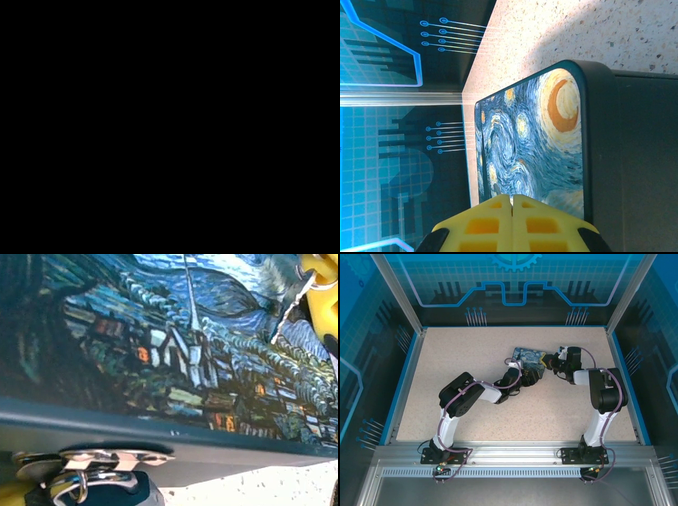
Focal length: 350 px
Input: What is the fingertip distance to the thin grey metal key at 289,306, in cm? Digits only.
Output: 6.1
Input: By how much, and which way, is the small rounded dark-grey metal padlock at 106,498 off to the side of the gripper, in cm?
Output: left: 2.2
